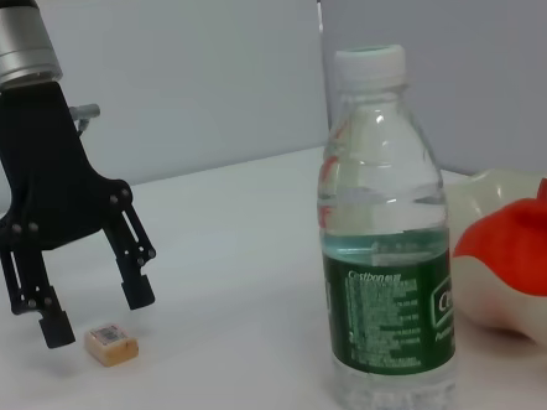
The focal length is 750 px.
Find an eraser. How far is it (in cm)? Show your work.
Pixel: (111, 346)
Opposite edges: (89, 352), (130, 337)
Apparent size = √((130 − 89)² + (352 − 337)²) = 44 px
True size ≈ 2.8 cm
Depth = focal length × true size / apparent size = 750 × 2.8 / 44 = 47.7 cm
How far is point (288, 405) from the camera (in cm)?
38.6
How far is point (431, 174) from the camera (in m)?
0.34
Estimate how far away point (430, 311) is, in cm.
34.3
